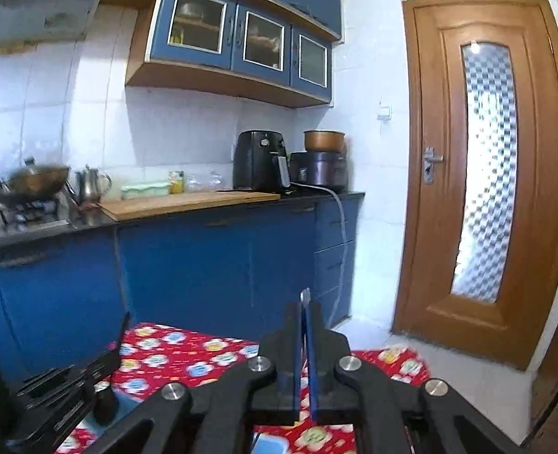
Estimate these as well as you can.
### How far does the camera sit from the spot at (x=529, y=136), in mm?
820 mm

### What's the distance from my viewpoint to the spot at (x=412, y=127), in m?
1.238 m

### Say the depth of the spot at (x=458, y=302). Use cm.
117.0 cm

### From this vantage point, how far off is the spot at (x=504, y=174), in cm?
95.1 cm

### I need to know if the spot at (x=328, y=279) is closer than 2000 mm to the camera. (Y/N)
Y

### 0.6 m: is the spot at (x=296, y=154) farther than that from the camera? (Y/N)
Y

